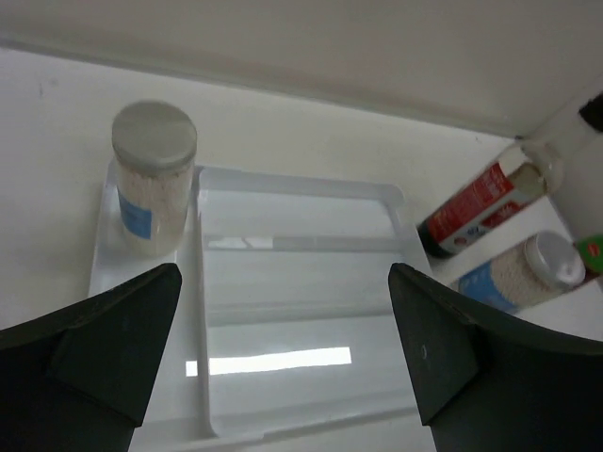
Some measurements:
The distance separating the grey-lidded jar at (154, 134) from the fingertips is 0.167 meters.
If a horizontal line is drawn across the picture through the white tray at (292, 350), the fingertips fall above it.
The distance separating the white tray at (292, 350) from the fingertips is 0.240 meters.
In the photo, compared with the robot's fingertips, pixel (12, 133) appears higher.
